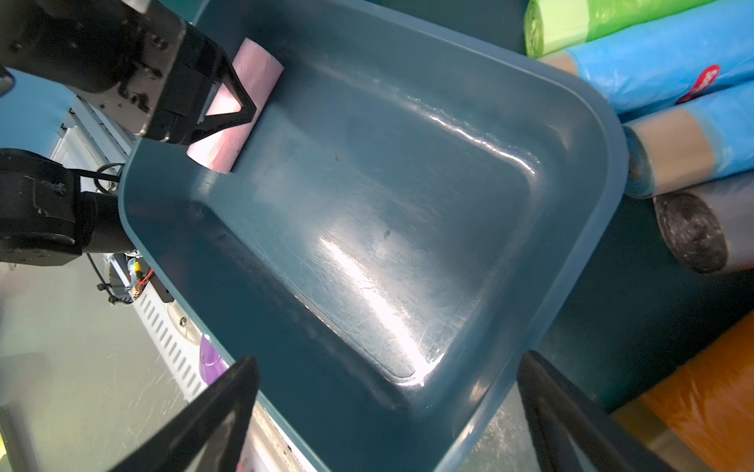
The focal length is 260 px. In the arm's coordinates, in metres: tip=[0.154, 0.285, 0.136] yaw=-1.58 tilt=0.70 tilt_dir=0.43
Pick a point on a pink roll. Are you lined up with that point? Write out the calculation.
Pink roll: pixel (216, 151)
Going straight down, the gripper lands at: (436, 319)
Offset right in the image ≈ -0.215 m
Offset up in the image ≈ 0.148 m
Image right, in the arm's axes = (cos(yaw), sin(yaw)) = (cos(-1.58), sin(-1.58)) = (-0.009, -1.000)
Image up, in the arm's axes = (-sin(yaw), cos(yaw)) = (1.000, -0.009)
Move = offset right · image right + offset up · image up = -0.215 · (-0.009, -1.000) + 0.148 · (1.000, -0.009) = (0.150, 0.214) m
Target = tip + move = (0.154, 0.285) + (0.150, 0.214) = (0.304, 0.499) m
Length of the move = √(0.150² + 0.214²) = 0.261 m
Lined up (within 0.02 m)? 0.261 ≥ 0.02, so no
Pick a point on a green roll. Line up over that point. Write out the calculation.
Green roll: pixel (561, 23)
Going straight down, the gripper lands at: (436, 319)
Offset right in the image ≈ 0.091 m
Offset up in the image ≈ 0.185 m
Image right, in the arm's axes = (cos(yaw), sin(yaw)) = (cos(-1.58), sin(-1.58)) = (-0.009, -1.000)
Image up, in the arm's axes = (-sin(yaw), cos(yaw)) = (1.000, -0.009)
Move = offset right · image right + offset up · image up = 0.091 · (-0.009, -1.000) + 0.185 · (1.000, -0.009) = (0.184, -0.093) m
Target = tip + move = (0.154, 0.285) + (0.184, -0.093) = (0.338, 0.192) m
Length of the move = √(0.184² + (-0.093)²) = 0.206 m
Lined up before the move (within 0.02 m)? 0.206 ≥ 0.02, so no
